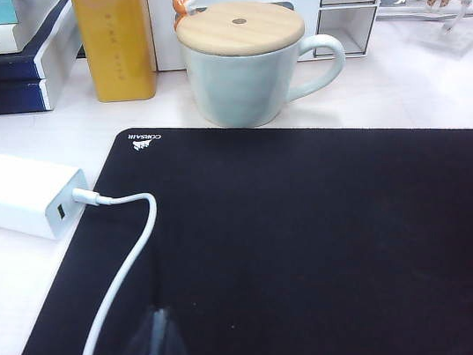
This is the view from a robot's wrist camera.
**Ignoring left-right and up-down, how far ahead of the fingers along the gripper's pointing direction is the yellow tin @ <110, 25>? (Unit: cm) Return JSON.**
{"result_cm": 30.4}

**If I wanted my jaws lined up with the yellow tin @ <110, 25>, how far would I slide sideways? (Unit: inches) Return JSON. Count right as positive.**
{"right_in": -2.9}

